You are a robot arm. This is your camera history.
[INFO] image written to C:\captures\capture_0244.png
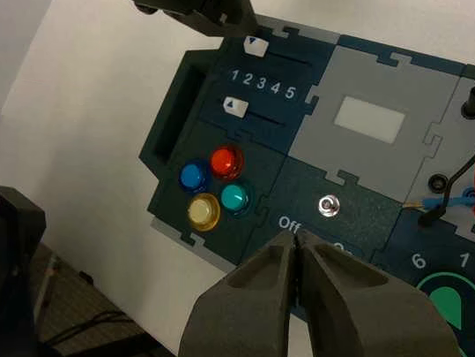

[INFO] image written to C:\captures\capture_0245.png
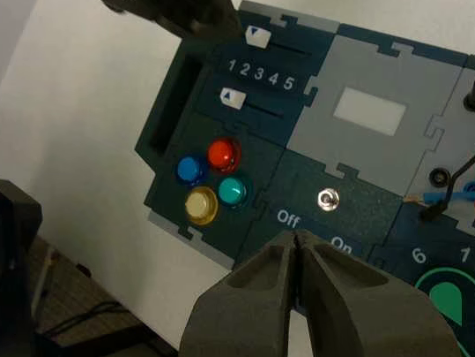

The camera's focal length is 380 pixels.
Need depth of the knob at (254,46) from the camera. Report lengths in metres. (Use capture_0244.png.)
The camera is separated from the knob at (254,46) by 0.333m.

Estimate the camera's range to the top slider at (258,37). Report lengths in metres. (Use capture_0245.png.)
The top slider at (258,37) sits 0.323m from the camera.

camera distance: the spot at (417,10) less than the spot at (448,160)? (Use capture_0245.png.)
No.

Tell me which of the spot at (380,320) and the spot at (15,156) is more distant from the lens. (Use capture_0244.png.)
Of the spot at (380,320) and the spot at (15,156), the more distant from the viewpoint is the spot at (15,156).

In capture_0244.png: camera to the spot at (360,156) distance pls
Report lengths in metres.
Looking through the camera, the spot at (360,156) is about 0.275m away.

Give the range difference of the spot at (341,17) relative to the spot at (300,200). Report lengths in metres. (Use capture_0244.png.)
The spot at (341,17) sits deeper in the scene than the spot at (300,200), by 0.102m.

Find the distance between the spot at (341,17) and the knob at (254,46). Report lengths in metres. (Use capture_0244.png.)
distance from the spot at (341,17) to the knob at (254,46) is roughly 0.128m

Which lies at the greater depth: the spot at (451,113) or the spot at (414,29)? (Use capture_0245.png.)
Ranking the spot at (451,113) and the spot at (414,29) by depth, the farther comes out as the spot at (414,29).

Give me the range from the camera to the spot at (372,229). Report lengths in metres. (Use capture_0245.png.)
The z-distance from the camera to the spot at (372,229) is 0.258m.

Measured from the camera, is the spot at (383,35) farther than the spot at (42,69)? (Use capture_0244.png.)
No.

